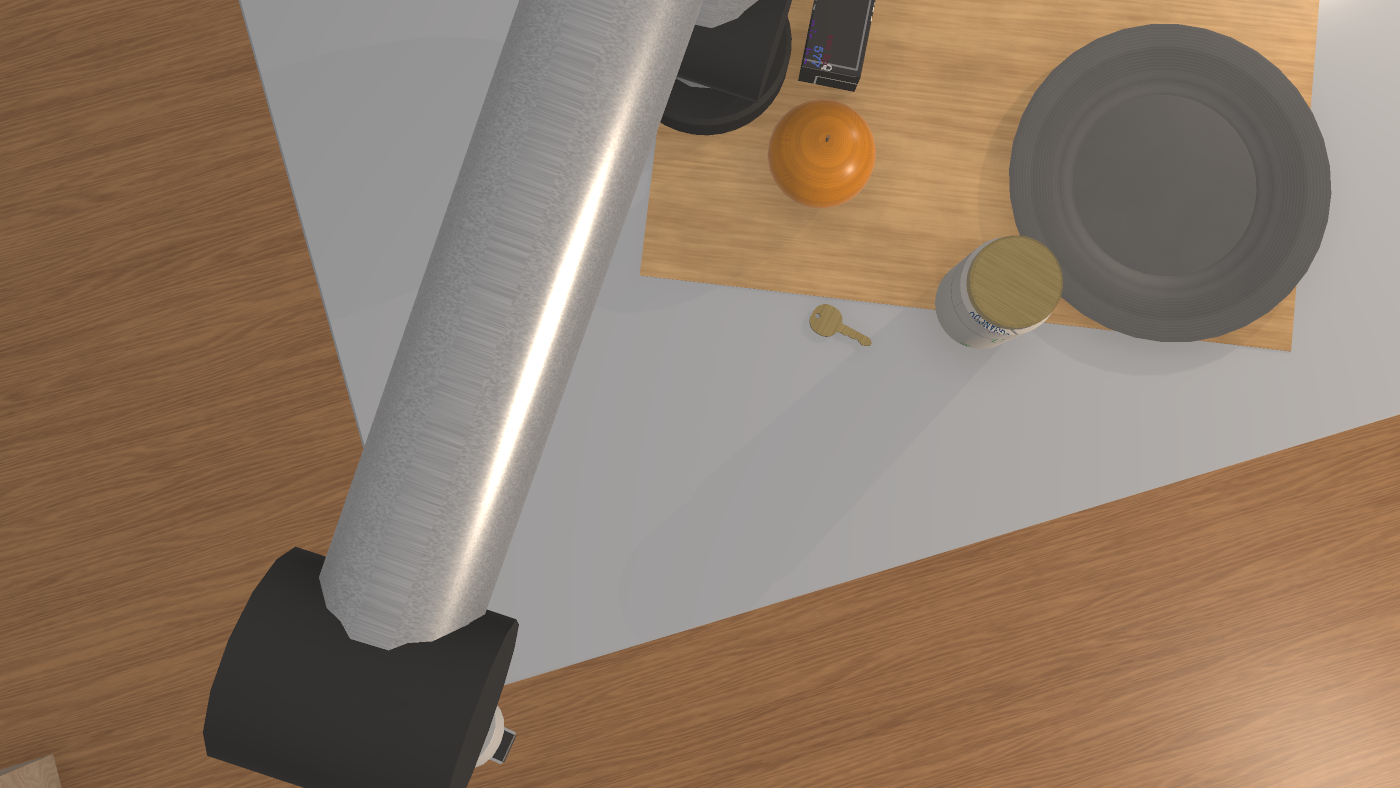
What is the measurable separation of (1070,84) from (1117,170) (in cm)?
7.8

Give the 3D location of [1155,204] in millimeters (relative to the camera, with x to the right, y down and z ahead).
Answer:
(361, -150, 984)

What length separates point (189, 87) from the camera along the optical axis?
1.768m

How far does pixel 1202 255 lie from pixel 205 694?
1.399 metres

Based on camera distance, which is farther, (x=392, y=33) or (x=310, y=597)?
(x=392, y=33)

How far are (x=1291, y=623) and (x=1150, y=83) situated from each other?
3.424 ft

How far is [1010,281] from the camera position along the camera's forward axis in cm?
86.5

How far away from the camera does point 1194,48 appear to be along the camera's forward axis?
984mm

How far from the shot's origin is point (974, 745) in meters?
1.713

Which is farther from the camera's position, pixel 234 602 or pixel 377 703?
pixel 234 602

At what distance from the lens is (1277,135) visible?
982 millimetres

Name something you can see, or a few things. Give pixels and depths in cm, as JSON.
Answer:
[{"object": "plate", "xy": [1171, 181], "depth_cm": 98.5}]

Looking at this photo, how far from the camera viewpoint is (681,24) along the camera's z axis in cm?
54.7

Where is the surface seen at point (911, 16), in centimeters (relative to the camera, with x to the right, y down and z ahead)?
(17.0, -30.3, 99.7)

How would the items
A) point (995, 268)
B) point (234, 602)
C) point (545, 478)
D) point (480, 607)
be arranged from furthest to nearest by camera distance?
point (234, 602) > point (545, 478) > point (995, 268) > point (480, 607)

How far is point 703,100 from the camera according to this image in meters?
0.954

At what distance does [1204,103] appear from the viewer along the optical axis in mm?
990

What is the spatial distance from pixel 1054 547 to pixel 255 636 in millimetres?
1385
